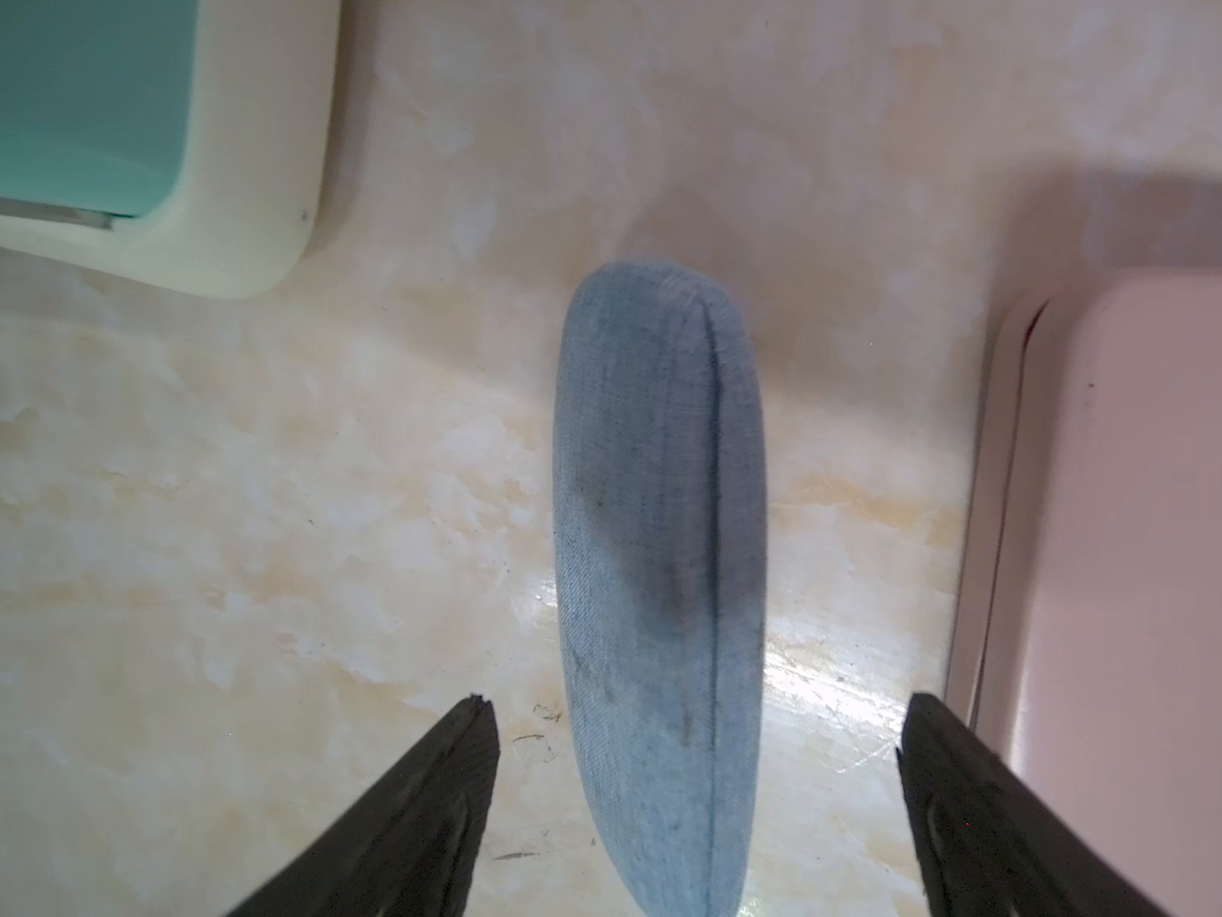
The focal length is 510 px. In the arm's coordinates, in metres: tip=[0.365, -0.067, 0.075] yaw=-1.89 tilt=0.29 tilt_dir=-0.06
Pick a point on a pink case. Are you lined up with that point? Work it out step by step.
Pink case: at (1190, 393)
Where the gripper would land: (702, 582)
Gap right in the image ≈ 0.100 m
Gap up in the image ≈ 0.057 m
Image right, in the arm's axes = (cos(yaw), sin(yaw)) = (cos(-1.89), sin(-1.89)) = (-0.314, -0.949)
Image up, in the arm's axes = (-sin(yaw), cos(yaw)) = (0.949, -0.314)
Move = gap right × image right + gap up × image up = 0.100 × (-0.314, -0.949) + 0.057 × (0.949, -0.314) = (0.023, -0.113) m
New position = tip + move = (0.365, -0.067) + (0.023, -0.113) = (0.388, -0.180) m
Distance to move = √(0.023² + (-0.113)²) = 0.115 m
Lined up (within 0.02 m)? 0.115 ≥ 0.02, so no
